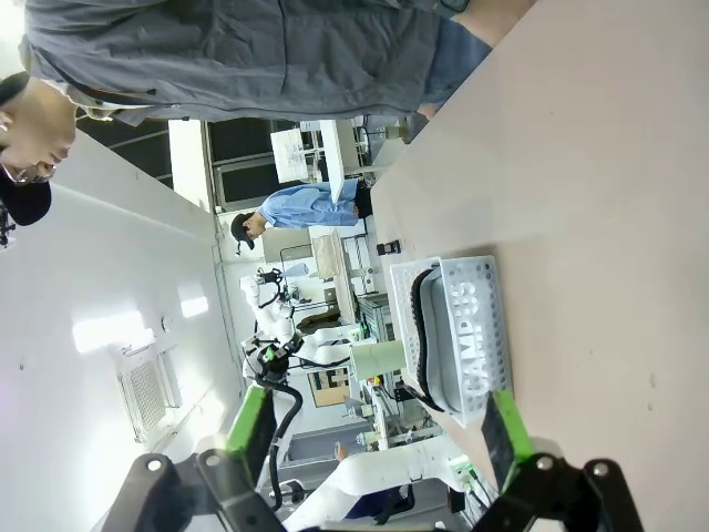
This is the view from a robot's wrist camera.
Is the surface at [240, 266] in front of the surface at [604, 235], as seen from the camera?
no

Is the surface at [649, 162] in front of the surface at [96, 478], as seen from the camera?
yes

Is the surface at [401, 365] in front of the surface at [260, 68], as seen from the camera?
no

